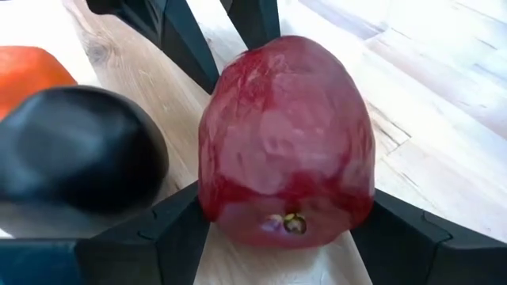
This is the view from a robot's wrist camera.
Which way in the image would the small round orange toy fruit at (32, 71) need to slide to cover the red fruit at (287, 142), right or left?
Right
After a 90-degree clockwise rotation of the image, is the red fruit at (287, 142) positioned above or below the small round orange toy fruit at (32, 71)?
Below
